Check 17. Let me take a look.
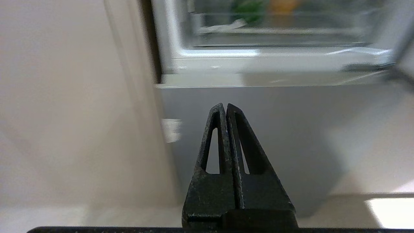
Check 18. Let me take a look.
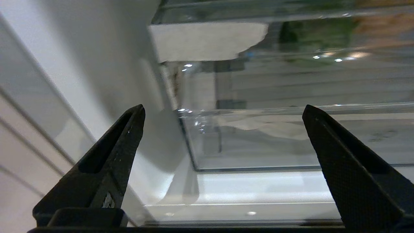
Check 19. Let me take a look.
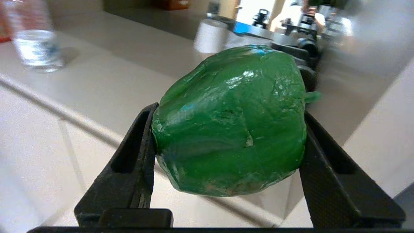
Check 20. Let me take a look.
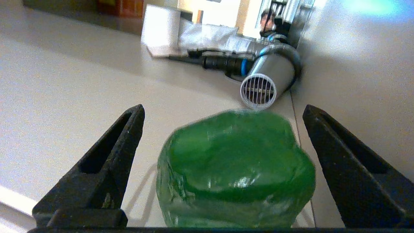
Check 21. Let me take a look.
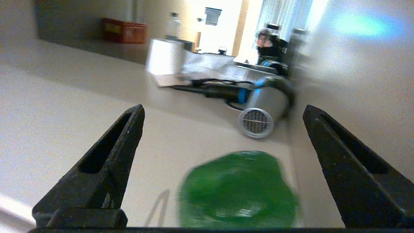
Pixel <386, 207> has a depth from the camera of 0.06 m.
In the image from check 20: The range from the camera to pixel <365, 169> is 0.08 m.
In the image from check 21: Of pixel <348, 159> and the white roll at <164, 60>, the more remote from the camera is the white roll at <164, 60>.
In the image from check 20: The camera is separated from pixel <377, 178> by 0.07 m.
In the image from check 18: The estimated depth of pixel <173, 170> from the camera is 0.21 m.
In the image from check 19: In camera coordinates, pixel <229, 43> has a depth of 0.70 m.
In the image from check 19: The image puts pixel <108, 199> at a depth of 0.07 m.
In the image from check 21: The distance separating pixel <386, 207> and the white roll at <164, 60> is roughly 0.56 m.
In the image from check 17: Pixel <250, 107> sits 0.51 m from the camera.
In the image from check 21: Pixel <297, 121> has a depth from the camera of 0.37 m.
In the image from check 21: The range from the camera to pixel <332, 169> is 0.09 m.
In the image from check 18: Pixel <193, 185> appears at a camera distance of 0.21 m.
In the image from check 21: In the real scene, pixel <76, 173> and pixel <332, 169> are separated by 0.10 m, point to point.
